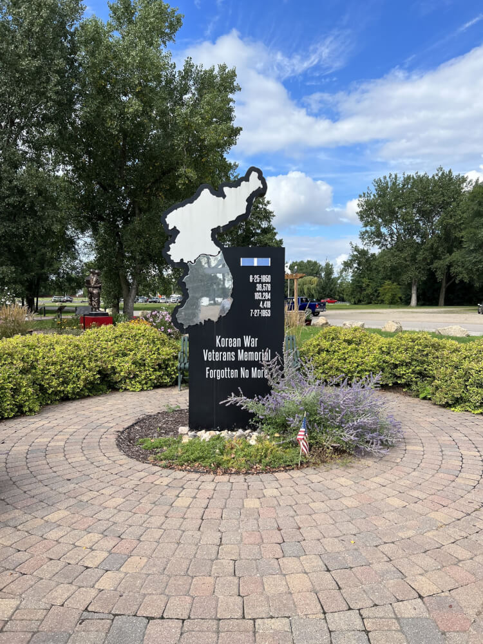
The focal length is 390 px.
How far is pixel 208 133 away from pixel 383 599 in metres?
17.1

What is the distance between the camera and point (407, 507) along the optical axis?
8.96 feet

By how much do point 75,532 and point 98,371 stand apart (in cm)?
398

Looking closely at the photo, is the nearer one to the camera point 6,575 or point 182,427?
point 6,575

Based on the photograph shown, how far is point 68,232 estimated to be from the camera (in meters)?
19.2

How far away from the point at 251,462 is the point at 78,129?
17.6 meters

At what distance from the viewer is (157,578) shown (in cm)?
202

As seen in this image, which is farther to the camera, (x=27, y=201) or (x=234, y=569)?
(x=27, y=201)

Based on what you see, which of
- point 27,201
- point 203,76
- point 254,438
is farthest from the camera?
point 203,76

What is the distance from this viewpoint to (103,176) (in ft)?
59.3

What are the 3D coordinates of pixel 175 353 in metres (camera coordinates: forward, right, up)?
(6.57, -1.11, -0.52)

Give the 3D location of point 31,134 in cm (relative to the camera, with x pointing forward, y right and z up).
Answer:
(1609, -863, 768)

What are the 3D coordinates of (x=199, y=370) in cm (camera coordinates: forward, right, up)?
(443, -48, -55)

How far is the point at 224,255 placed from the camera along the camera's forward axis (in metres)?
4.42

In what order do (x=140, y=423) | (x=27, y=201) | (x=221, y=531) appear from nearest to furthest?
(x=221, y=531)
(x=140, y=423)
(x=27, y=201)

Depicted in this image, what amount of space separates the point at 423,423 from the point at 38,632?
14.0 ft

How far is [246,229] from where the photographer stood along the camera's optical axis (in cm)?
3400

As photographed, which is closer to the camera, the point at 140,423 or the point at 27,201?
the point at 140,423

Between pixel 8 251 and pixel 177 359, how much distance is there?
48.2ft

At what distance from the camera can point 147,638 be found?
65.5 inches

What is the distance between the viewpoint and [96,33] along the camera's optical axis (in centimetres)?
1502

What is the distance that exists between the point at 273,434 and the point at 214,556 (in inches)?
72.5

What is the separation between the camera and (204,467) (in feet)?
11.3
